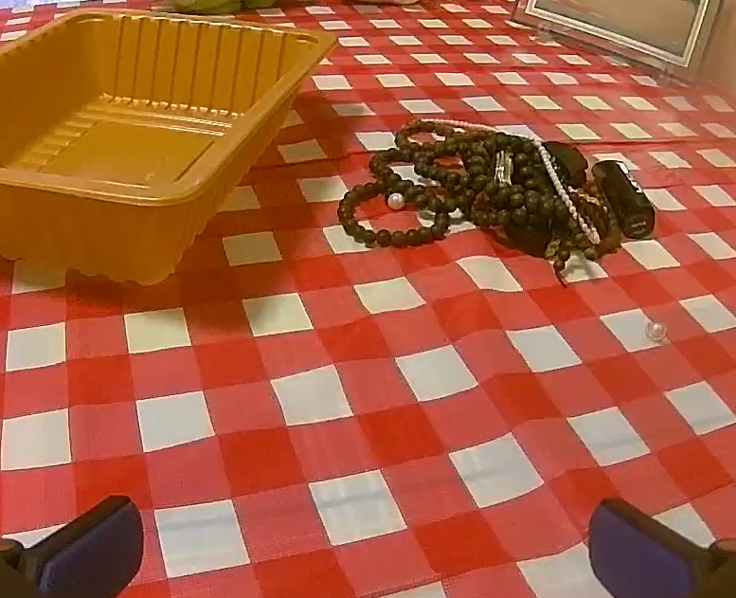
Query: the depth at the point at <260, 196>? Give it in inches. Round it. Spell it out.
Result: sixteen inches
Query: Range to the point at <122, 82>? Give it in inches. Round it. Spell it out.
Result: nineteen inches
Query: Camera distance of the point at <7, 534>? Give it in inches. Round it. Spell it out.
Result: eight inches
Query: please estimate depth for the point at <444, 277>
Give it in inches. Round it. Spell it out.
Result: fourteen inches
Query: Report the depth value at the point at <58, 81>. Give it in inches. Round it. Spell it out.
Result: eighteen inches
Query: Judging from the image, how far is the point at <7, 534> from the point at <260, 196>? Give it in inches. Round it. Spell it out.
Result: ten inches
Query: Can you tell how far the point at <244, 403> is from the camera? Give it in inches. Round it. Spell it out.
Result: eleven inches
Query: Estimate depth: the point at <25, 46>. Give it in inches. Round it. Spell it out.
Result: sixteen inches
